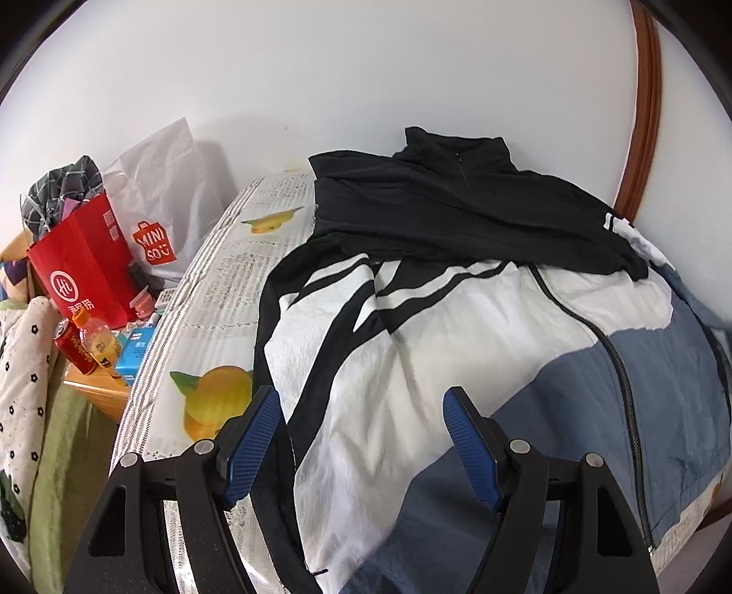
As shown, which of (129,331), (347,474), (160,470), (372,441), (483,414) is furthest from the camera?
(129,331)

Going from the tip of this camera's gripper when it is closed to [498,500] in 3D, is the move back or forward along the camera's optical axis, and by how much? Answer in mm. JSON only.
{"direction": "back", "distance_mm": 74}

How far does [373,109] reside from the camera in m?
0.404

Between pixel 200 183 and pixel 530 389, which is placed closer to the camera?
pixel 530 389

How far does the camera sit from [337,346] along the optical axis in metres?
0.162

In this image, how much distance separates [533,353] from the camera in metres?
0.160

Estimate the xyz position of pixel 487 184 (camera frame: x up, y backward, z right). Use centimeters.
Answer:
(23.3, -42.3, 22.5)

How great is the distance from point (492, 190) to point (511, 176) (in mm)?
88

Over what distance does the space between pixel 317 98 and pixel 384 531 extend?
56.0 cm

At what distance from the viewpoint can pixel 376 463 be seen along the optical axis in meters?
0.121

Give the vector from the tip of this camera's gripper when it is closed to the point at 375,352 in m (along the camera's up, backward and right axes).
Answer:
(0.014, -0.025, 0.008)

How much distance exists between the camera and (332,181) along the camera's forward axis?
35.0 centimetres

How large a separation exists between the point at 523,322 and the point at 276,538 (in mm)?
200

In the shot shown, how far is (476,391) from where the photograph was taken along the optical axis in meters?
0.161

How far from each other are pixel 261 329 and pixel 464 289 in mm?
159

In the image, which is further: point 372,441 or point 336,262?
point 336,262

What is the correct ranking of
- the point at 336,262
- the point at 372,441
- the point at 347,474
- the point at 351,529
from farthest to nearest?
1. the point at 336,262
2. the point at 372,441
3. the point at 347,474
4. the point at 351,529

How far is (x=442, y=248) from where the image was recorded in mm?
253

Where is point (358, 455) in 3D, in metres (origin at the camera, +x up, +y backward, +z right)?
(-0.064, -0.117, -0.001)

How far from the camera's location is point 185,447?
14.2 centimetres

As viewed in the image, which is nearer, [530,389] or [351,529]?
[351,529]

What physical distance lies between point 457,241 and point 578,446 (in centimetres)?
20.5

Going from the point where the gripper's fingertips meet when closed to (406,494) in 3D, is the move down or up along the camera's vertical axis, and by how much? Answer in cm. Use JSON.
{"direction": "down", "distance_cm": 5.1}

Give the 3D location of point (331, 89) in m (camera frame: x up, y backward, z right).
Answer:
(0.396, -0.372, -0.053)

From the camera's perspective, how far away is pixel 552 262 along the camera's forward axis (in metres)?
0.254

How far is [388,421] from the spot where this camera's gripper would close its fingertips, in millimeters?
26

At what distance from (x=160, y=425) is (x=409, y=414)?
0.561 feet
